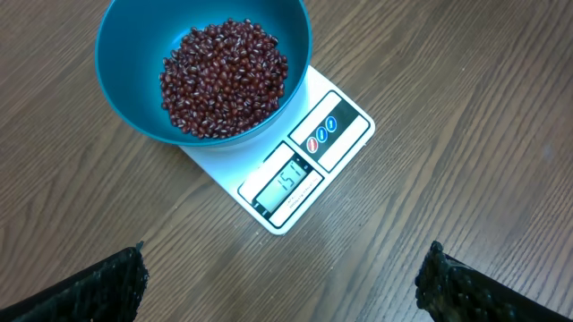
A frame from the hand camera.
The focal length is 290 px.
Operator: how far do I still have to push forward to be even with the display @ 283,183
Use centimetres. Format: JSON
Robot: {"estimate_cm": 17.3}
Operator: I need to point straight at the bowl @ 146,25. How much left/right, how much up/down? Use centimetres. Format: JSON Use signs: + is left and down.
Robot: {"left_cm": 12.7, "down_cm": -6.8}
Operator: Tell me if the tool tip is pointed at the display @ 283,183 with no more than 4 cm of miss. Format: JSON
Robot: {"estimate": false}
